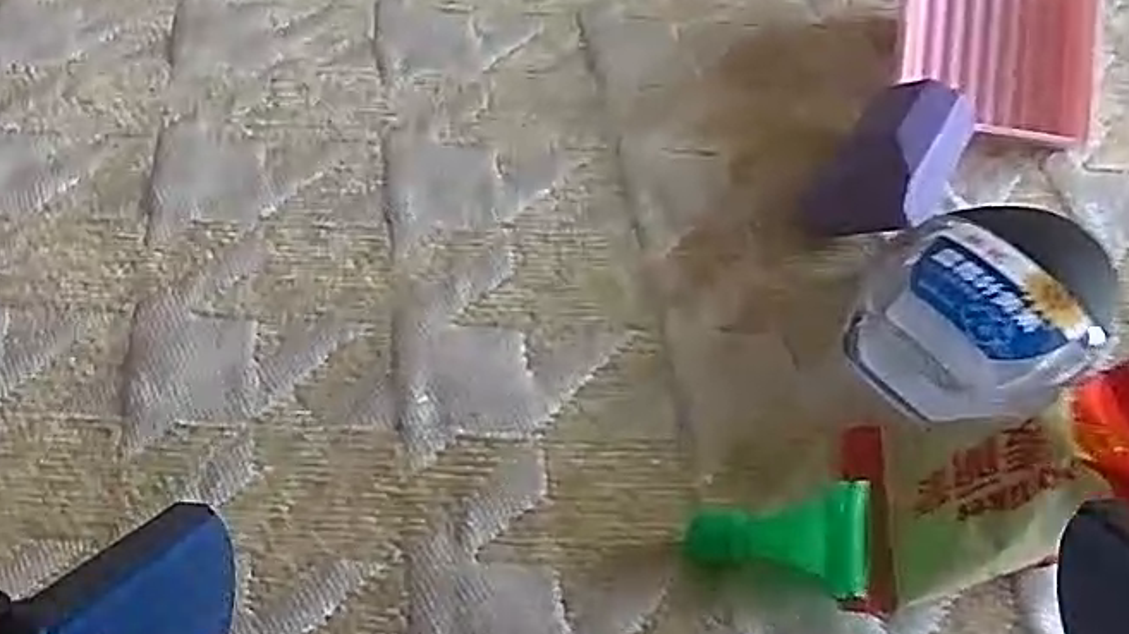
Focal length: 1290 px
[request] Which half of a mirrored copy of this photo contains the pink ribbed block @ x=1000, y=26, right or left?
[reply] left
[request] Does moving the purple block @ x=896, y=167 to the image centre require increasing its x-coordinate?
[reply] no
